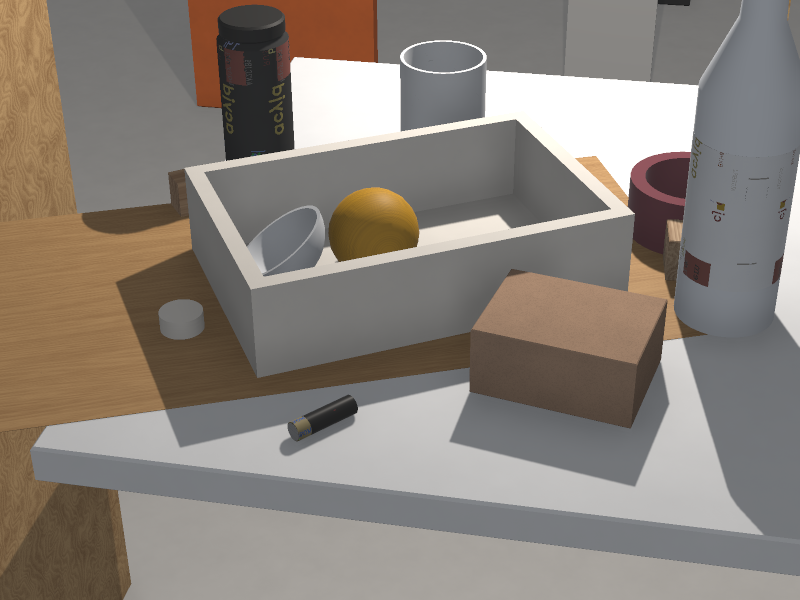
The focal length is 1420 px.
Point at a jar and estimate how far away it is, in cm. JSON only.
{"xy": [255, 81], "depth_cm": 121.7}
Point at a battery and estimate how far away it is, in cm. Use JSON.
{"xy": [322, 418], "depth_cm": 96.1}
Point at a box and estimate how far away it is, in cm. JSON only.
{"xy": [568, 347], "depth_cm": 95.7}
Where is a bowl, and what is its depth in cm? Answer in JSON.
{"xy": [288, 240], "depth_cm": 114.6}
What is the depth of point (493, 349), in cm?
97.7
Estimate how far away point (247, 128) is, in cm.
124.1
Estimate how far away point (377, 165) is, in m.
1.19
